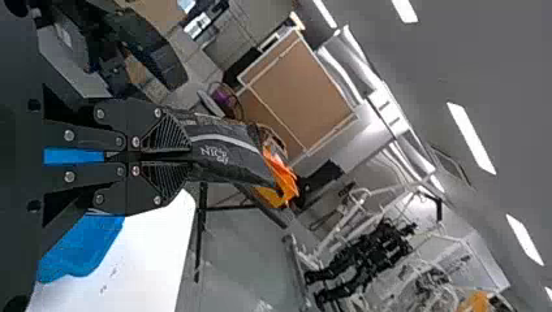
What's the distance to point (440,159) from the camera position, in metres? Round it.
It's roughly 5.12 metres from the lens.

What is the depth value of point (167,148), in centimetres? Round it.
17 centimetres.

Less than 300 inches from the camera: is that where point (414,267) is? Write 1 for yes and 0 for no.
1

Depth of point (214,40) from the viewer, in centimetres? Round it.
That's 576 centimetres.

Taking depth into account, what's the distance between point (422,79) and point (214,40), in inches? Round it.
Approximately 160 inches.

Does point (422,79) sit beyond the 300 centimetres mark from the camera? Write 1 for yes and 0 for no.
1

